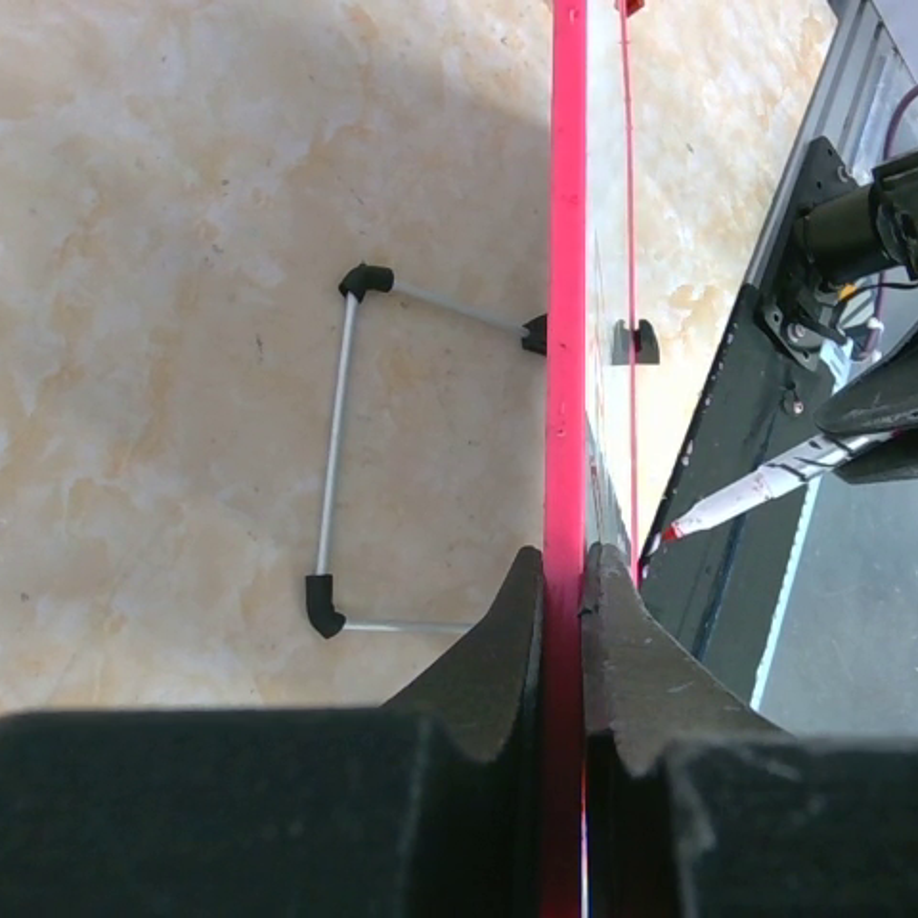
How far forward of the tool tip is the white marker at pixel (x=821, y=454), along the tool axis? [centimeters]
About 6.5 centimeters.

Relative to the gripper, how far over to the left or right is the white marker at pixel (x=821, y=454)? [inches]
Approximately 2.7 inches right.

